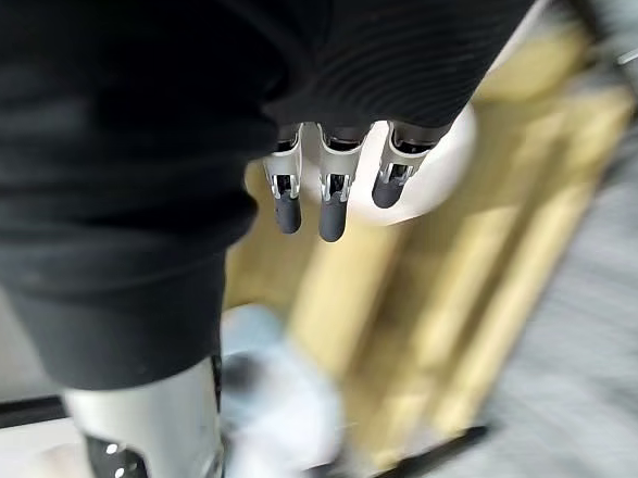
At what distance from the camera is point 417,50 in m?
0.063

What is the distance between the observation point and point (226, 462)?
36.9 cm

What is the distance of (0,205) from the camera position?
3.8 centimetres

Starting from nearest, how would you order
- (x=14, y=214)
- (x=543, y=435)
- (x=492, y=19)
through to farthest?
(x=14, y=214), (x=492, y=19), (x=543, y=435)

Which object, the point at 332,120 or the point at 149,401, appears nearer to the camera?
the point at 149,401

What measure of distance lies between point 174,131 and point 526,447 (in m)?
0.702

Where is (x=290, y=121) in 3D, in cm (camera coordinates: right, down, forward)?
(-0.7, -2.7, 7.6)

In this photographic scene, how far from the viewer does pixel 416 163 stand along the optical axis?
0.135 meters

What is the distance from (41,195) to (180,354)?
0.030 m

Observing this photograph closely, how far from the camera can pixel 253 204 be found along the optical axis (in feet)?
0.198

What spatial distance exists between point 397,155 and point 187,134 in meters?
0.101

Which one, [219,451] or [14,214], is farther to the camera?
[219,451]

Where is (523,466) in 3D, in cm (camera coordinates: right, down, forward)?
(33.4, 37.3, 53.1)

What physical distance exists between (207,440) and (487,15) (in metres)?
0.095

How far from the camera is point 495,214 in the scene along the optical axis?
14.39 inches

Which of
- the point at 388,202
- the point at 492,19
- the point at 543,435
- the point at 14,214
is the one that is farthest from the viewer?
the point at 543,435

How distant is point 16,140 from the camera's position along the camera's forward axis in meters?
0.035

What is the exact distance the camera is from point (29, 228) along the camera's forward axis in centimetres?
3.9

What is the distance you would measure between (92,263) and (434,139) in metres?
0.110

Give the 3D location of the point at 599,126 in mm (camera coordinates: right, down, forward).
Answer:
(359, -144, 431)

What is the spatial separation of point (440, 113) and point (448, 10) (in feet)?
0.110

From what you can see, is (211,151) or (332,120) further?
(332,120)

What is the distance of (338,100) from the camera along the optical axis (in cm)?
7.0
